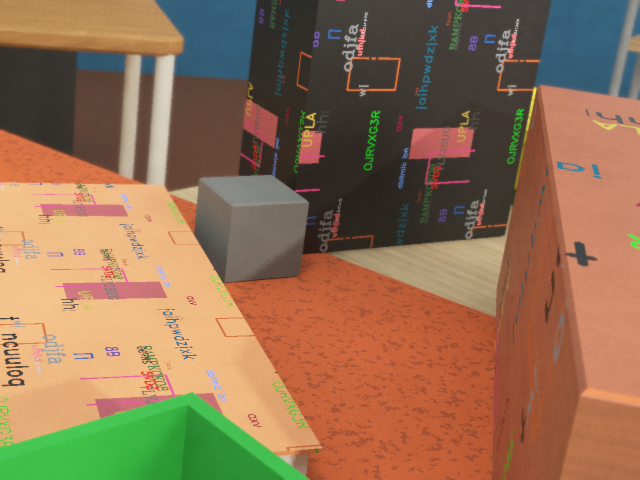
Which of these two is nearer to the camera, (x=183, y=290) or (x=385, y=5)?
(x=183, y=290)

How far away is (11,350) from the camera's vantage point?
22.8 centimetres

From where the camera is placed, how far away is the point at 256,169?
34.8 cm

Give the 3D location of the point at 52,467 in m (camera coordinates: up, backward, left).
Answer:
(-0.031, -0.148, 0.037)

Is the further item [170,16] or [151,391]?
[170,16]

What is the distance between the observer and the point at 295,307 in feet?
0.98

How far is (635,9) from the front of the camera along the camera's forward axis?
1966mm

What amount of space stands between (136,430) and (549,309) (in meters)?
0.07

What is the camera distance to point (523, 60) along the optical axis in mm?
353

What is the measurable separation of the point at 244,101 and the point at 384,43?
9.793 feet

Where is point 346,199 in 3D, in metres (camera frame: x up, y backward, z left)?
(0.013, -0.338, -0.008)

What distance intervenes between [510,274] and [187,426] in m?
0.14

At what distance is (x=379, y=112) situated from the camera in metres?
0.33

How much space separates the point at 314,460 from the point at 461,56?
0.527ft

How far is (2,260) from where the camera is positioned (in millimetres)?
272

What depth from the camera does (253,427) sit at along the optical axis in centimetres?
21.1

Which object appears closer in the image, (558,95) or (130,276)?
(130,276)
